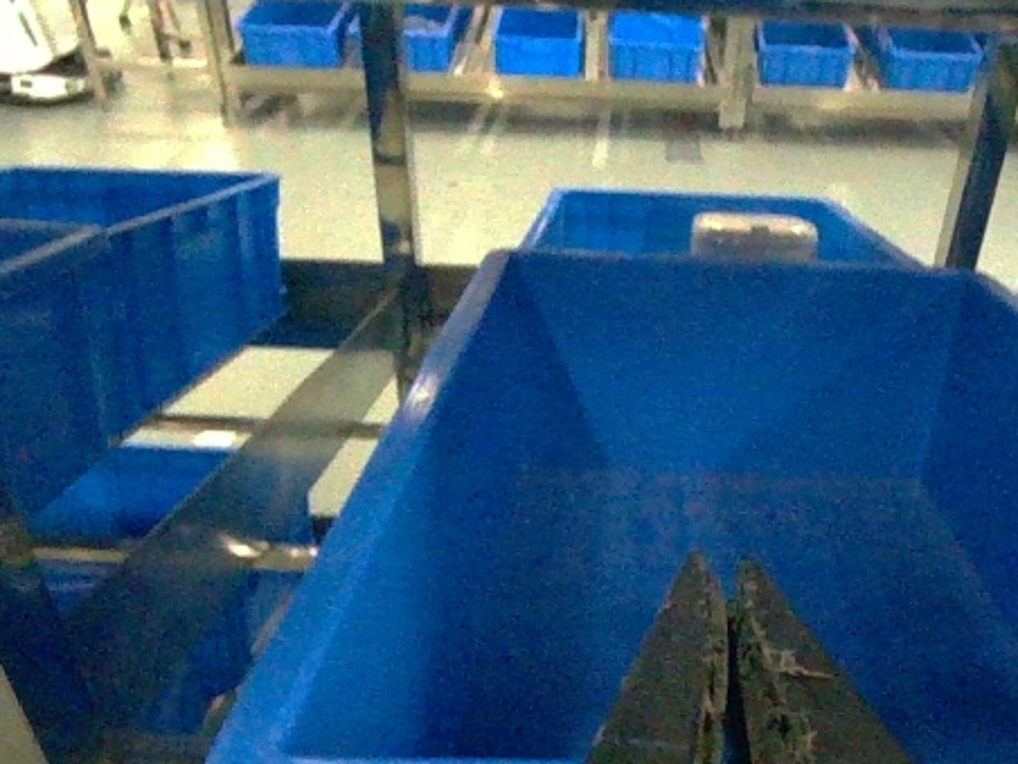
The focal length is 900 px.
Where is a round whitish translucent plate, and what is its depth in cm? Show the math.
Position in the image: (753, 235)
Opposite edges: (692, 235), (818, 239)
Apparent size = √((818 - 692)² + (239 - 235)²) = 126 px
True size ≈ 13.2 cm
Distance from the camera = focal length · true size / apparent size = 900 · 13.2 / 126 = 94.3 cm
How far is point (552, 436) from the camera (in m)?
0.681
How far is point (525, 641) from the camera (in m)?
0.510
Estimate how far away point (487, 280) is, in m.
0.582
